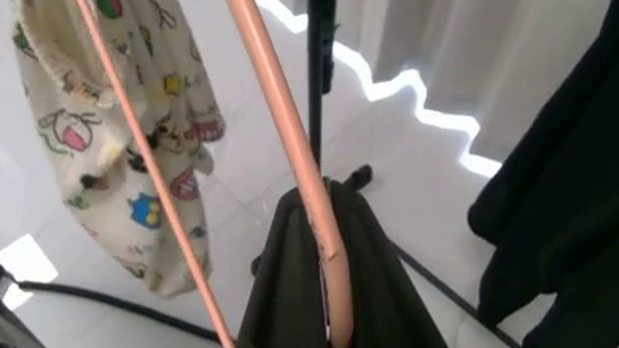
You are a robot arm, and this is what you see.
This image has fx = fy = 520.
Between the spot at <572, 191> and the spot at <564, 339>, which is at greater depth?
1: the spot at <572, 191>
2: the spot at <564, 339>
1

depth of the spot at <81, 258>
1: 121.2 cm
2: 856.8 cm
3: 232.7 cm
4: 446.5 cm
1

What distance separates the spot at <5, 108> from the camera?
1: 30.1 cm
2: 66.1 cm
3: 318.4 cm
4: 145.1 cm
4

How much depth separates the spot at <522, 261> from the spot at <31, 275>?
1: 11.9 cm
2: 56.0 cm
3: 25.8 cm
2

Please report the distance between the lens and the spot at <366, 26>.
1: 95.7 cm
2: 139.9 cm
2

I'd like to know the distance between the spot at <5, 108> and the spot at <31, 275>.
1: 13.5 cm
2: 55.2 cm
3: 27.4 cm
2

